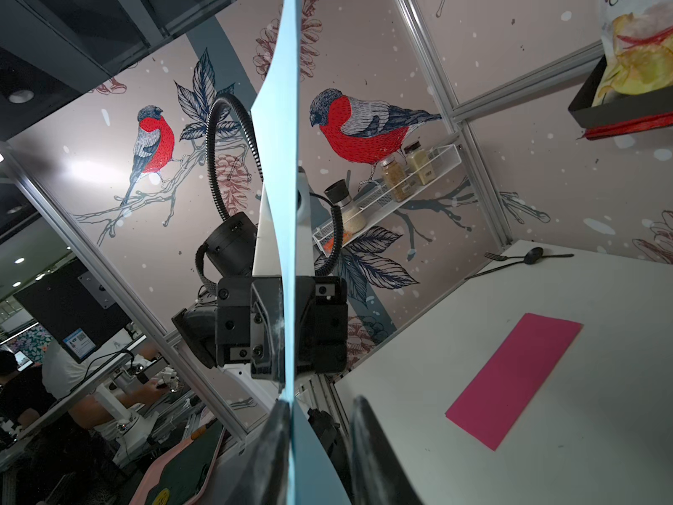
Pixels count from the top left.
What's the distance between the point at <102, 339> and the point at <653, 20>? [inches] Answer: 49.0 inches
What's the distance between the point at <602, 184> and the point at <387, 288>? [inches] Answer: 21.9 inches
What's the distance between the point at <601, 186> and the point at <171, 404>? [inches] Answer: 66.4 inches
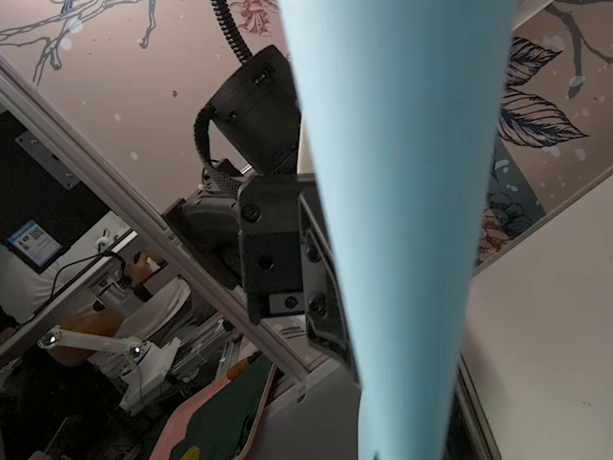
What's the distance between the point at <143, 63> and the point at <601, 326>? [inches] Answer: 29.3 inches
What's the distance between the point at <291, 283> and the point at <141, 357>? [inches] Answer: 55.0 inches
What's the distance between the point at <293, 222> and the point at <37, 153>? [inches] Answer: 33.9 inches
